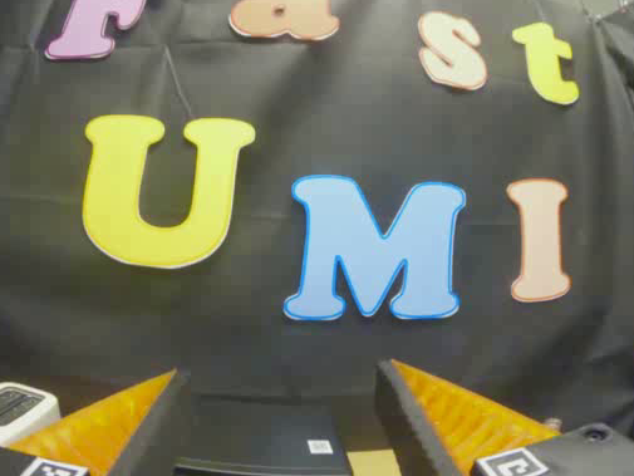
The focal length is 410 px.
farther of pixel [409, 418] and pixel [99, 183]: pixel [99, 183]
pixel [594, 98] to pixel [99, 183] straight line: 1323 mm
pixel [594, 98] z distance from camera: 909 mm
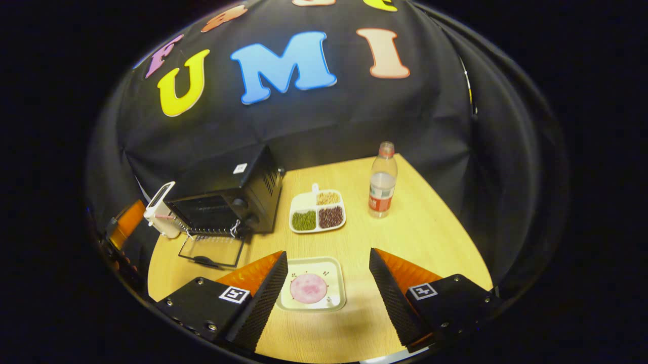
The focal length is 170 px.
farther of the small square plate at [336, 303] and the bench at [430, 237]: the bench
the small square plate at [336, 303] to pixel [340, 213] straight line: 259 mm
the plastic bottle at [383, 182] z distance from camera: 322 mm
